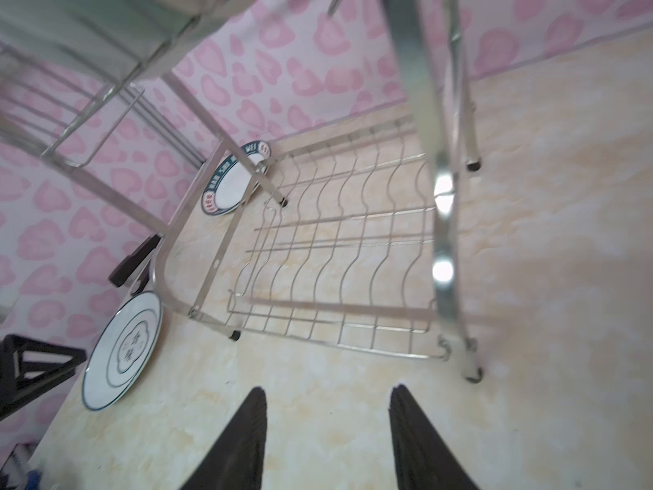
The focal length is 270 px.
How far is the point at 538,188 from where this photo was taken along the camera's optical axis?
29.0 centimetres

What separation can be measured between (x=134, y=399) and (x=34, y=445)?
345 millimetres

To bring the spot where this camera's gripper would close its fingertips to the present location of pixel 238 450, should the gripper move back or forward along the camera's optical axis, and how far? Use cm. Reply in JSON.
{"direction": "back", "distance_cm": 2.7}

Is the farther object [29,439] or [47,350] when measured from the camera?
[29,439]

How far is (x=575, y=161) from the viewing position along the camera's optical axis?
28.6cm

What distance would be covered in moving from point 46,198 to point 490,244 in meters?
0.845

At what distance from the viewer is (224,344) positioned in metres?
0.405

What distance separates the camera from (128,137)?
724 millimetres

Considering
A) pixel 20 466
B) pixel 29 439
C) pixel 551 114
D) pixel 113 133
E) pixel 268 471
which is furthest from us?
pixel 113 133

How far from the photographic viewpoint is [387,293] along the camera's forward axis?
12.46 inches

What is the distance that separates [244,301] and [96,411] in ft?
0.979

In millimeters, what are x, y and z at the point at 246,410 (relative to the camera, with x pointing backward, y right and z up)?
(-80, -23, -46)

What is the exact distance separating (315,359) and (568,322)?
24.2cm

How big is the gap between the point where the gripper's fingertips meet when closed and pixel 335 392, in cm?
21.8

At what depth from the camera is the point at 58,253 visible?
608mm

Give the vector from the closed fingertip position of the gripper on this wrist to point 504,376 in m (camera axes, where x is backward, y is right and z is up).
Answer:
(-0.134, 0.150, -0.052)

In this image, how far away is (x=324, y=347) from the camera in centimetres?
32.2

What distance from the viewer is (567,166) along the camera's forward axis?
0.940ft

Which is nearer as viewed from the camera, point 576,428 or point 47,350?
point 576,428

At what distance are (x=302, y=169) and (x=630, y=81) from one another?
44.2cm

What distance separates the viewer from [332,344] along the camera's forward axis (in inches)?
12.28

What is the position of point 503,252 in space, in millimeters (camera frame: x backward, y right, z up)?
(-276, 178, -7)

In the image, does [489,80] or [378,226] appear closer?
[378,226]

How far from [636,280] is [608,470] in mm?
133

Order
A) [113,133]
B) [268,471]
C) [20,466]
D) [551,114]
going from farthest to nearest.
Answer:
[113,133] → [20,466] → [551,114] → [268,471]

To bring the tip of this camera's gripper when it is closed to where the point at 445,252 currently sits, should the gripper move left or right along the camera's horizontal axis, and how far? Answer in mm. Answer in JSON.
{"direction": "right", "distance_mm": 66}

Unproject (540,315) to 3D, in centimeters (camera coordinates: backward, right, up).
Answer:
(-23.6, 18.5, -5.7)
